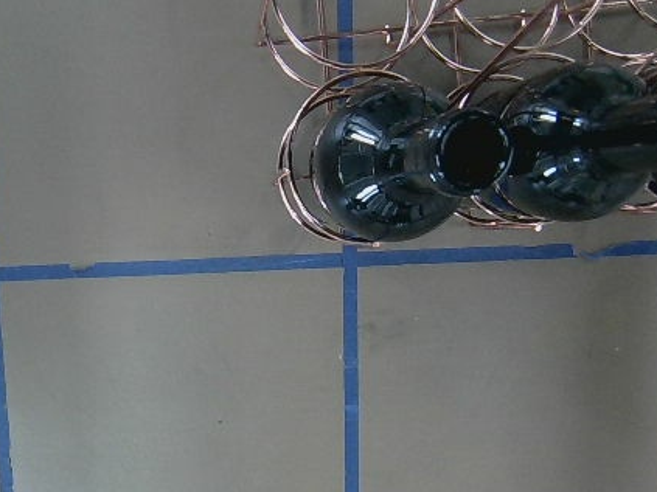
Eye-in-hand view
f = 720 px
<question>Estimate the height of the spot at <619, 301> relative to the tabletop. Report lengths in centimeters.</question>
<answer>0.0 cm</answer>
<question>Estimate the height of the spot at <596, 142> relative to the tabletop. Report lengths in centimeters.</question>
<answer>18.8 cm</answer>
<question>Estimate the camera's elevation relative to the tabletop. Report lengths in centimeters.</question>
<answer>48.7 cm</answer>
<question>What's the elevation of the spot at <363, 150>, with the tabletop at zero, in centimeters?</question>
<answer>17.1 cm</answer>
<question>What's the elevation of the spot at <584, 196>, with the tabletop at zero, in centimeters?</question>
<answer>16.9 cm</answer>
